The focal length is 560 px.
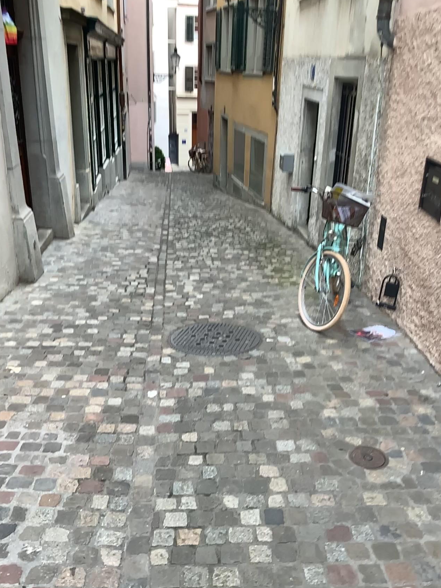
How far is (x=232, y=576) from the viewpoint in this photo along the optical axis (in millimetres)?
2016

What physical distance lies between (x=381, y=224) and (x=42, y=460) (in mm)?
3371

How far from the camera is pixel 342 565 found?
6.80ft

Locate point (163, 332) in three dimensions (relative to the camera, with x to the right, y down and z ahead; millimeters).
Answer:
(-431, 289, 4271)

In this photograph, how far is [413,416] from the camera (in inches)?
122

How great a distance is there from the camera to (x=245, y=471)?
264 centimetres

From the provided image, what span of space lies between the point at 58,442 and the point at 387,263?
9.98ft

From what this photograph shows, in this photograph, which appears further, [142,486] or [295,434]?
[295,434]

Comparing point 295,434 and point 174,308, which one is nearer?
point 295,434

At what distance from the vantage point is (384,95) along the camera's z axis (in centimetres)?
484

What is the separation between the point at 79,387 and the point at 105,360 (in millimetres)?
396

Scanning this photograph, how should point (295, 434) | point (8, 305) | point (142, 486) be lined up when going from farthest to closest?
point (8, 305)
point (295, 434)
point (142, 486)

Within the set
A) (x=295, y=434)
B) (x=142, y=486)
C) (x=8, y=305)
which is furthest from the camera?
(x=8, y=305)

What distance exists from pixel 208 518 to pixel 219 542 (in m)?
0.14

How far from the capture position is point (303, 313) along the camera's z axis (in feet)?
14.6

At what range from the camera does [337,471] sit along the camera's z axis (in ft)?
8.65

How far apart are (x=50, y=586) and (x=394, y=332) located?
306 centimetres

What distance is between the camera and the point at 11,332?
13.5 ft

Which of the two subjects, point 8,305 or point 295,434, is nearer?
point 295,434

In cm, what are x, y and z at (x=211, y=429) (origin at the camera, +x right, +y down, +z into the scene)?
(-5, 72, 299)

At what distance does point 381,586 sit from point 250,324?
2.60 metres

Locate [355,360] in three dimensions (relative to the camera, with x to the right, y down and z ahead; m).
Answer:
(0.91, 0.45, 3.78)

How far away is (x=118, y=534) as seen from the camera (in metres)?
2.21
